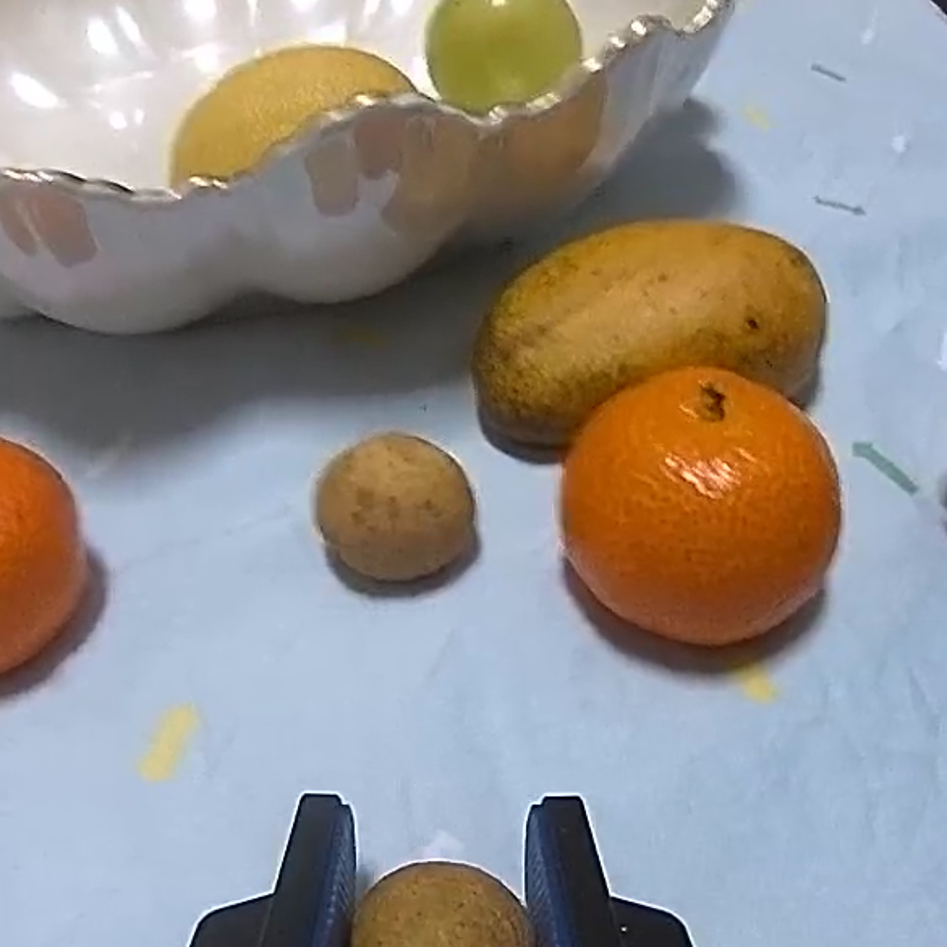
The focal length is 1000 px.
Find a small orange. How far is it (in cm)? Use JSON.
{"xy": [696, 492], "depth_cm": 14.3}
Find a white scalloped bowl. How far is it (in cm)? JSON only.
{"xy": [104, 33], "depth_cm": 32.2}
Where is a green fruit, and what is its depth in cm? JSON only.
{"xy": [499, 39], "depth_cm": 25.5}
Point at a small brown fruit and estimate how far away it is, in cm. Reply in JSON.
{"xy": [436, 931], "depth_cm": 10.4}
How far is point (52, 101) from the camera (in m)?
0.311
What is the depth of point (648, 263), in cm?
18.3
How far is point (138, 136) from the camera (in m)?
0.299
